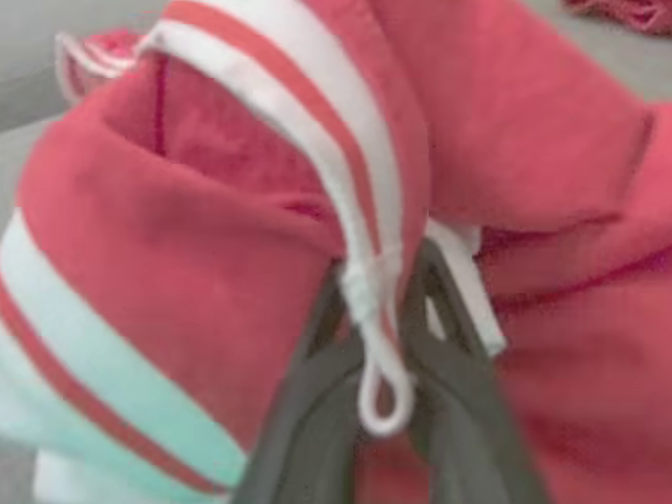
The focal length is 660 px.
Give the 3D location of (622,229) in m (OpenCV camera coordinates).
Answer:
(0.069, -0.005, 0.154)

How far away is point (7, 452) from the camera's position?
0.516 feet

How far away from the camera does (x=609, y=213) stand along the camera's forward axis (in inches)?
5.99

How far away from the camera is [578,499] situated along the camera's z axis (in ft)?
0.45

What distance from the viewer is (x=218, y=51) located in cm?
9.4

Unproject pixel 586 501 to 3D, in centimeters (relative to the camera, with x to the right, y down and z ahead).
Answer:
(5.2, 5.2, 13.6)

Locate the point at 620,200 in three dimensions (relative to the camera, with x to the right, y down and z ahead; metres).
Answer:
(0.068, -0.012, 0.153)

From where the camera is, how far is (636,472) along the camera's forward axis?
13.7cm

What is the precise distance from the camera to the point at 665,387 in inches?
5.32

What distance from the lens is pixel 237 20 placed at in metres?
0.10

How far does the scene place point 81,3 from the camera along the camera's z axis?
539 mm

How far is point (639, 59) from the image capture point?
345 millimetres
